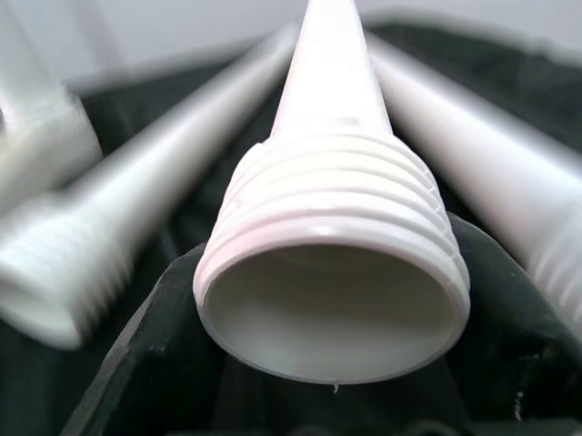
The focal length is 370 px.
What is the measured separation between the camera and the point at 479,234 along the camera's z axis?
0.227 feet

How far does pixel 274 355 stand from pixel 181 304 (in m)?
0.021

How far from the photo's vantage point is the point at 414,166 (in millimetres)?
65

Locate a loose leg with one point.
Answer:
(331, 262)

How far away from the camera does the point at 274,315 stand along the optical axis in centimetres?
7.5

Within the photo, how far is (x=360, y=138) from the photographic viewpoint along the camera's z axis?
0.065 meters

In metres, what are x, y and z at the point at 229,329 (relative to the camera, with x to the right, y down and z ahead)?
(-0.011, 0.022, 0.068)

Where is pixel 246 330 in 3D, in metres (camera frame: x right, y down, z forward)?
(-0.009, 0.023, 0.070)

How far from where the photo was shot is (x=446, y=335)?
0.063m

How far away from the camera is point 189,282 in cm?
6.8

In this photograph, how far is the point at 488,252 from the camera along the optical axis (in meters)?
0.065

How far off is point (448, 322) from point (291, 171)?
3.7 centimetres

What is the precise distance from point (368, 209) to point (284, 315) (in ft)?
0.112

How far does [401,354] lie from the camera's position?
67mm
